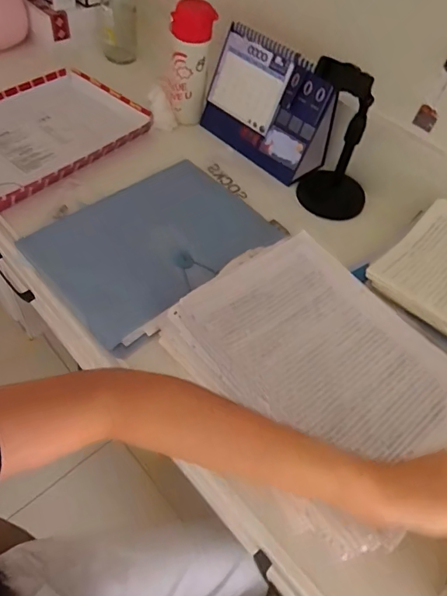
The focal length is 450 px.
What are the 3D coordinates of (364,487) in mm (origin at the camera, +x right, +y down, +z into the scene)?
(97, 131, 318)

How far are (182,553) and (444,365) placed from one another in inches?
16.46

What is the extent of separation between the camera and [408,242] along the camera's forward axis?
63.4cm

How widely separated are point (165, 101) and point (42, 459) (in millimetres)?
674

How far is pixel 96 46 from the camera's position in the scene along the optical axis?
904 mm

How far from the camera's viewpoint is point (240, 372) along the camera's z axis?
455mm

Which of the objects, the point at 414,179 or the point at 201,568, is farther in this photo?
the point at 414,179

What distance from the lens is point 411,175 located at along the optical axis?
2.276 feet

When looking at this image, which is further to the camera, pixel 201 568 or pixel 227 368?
pixel 201 568

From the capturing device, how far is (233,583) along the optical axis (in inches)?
24.52

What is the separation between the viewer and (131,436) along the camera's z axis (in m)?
0.34

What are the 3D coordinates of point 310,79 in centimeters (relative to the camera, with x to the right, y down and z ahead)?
(12.7, -32.5, 66.9)

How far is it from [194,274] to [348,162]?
0.31 m

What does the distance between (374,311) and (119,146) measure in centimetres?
49.9

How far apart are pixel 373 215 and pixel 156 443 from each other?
54.0cm

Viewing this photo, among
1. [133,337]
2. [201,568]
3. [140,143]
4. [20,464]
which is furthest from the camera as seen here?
[140,143]

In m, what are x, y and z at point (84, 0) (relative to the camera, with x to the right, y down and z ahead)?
(-0.279, -0.597, 0.868)

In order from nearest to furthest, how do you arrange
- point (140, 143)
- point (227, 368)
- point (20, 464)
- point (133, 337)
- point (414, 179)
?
point (20, 464) → point (227, 368) → point (133, 337) → point (414, 179) → point (140, 143)

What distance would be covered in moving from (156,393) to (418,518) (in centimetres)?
20.2

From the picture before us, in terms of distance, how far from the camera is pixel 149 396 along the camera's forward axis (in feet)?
1.15

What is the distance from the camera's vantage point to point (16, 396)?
12.04 inches

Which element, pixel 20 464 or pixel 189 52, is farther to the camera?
pixel 189 52

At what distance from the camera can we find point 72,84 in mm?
808
